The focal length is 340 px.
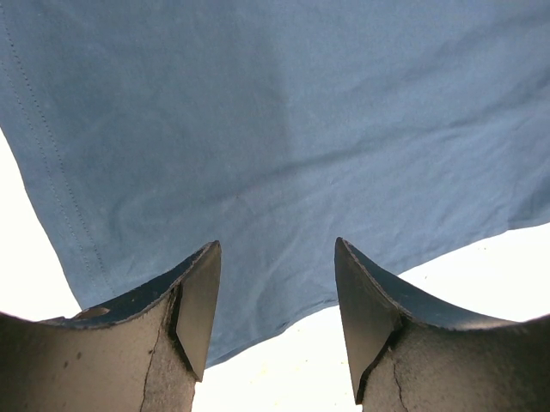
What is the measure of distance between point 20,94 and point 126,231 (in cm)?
8.1

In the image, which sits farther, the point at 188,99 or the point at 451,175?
the point at 451,175

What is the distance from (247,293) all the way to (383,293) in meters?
0.15

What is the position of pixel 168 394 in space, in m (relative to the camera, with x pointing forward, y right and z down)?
(0.080, -0.027, 0.045)

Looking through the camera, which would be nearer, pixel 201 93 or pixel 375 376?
pixel 375 376

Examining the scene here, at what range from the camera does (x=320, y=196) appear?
0.748 ft

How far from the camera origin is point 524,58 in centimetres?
26.6

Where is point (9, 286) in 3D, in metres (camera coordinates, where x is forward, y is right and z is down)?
(0.173, -0.140, 0.041)

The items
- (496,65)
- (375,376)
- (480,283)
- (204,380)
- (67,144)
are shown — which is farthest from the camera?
(480,283)

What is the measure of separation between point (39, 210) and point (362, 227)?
199 millimetres

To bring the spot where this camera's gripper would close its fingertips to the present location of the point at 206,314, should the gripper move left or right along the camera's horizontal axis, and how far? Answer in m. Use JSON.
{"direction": "left", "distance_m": 0.024}

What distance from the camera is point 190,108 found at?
18.3 cm

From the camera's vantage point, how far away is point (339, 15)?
201 millimetres

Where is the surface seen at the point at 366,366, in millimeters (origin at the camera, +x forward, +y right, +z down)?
(95, 25, 45)

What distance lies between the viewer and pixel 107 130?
0.562ft

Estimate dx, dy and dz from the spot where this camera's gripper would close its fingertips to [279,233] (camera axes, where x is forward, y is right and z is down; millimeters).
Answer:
(75, 2, -1)

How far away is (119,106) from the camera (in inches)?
6.72

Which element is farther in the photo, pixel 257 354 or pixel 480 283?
pixel 480 283

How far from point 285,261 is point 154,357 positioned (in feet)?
0.54

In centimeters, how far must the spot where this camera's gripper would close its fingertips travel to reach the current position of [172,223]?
7.7

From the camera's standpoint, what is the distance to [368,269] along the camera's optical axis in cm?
10.7

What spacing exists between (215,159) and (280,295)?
0.11m

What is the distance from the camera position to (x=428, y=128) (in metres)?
0.25

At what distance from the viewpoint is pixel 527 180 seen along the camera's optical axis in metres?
0.30

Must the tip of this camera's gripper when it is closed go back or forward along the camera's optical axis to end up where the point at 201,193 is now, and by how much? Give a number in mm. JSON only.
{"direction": "forward", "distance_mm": 48}

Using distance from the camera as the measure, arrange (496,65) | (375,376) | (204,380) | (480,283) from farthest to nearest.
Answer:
(480,283), (496,65), (204,380), (375,376)

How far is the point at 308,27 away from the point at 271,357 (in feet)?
0.74
